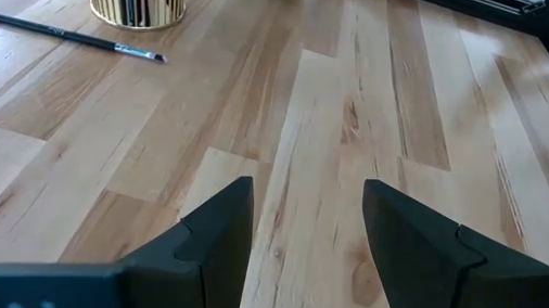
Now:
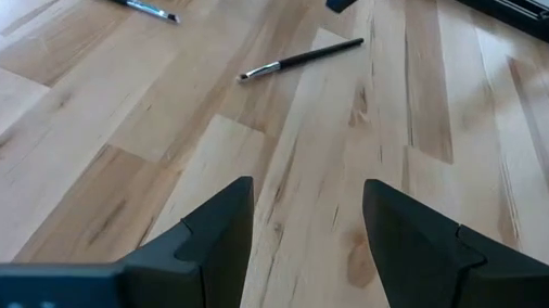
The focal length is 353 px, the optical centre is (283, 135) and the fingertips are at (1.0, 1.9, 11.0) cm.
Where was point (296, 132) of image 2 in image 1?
[290, 156]
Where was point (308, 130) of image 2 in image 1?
[301, 153]
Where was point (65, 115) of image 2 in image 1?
[63, 166]
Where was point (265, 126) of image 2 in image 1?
[258, 154]
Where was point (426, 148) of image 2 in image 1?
[421, 156]
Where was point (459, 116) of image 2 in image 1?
[451, 120]
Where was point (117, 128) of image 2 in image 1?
[114, 173]
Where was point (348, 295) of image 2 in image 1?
out of view
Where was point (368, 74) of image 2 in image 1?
[356, 89]
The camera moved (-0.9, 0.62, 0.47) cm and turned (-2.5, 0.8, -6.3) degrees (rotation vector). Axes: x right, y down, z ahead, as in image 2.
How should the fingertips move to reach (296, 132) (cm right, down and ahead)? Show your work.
In image 1: (290, 156)
Lens distortion: small, but the shift is too small to rely on once the turn is undone
Depth by eye ~ 23.7 cm
Right of the camera = (x - centre x) * depth / focal length = (296 - 283) * 23.7 / 353 = 0.9 cm
Down from the camera = (y - centre y) * depth / focal length = (132 - 135) * 23.7 / 353 = -0.2 cm
From the fingertips = (right, down, depth) - fingertips = (0.9, -0.2, 23.7) - (1.0, 1.9, 11.0) = (-0.1, -2.1, 12.7) cm
Between the fingers? no
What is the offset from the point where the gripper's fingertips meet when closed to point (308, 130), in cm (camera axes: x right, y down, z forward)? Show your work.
In image 1: (301, 153)
Lens distortion: small
Without the rotation = (301, 153) rotated by (2.5, -0.8, 6.3) degrees = (295, 139)
Disparity in x = 295 - 308 = -13 px
Pixels from centre = 295 - 283 = 12 px
Depth = (focal length * move right - pixels from centre * move ahead) / disparity = (353 * (-0.9) - 12 * 0.47) / (-13) = (-317.7 - 5.64) / (-13) = -323.34 / (-13) = 24.9 cm
Right of the camera = (x - centre x) * depth / focal length = (308 - 283) * 24.9 / 353 = 1.8 cm
Down from the camera = (y - centre y) * depth / focal length = (130 - 135) * 24.9 / 353 = -0.4 cm
From the fingertips = (right, down, depth) - fingertips = (1.8, -0.4, 24.9) - (1.0, 1.9, 11.0) = (0.8, -2.3, 13.9) cm
Between the fingers? no
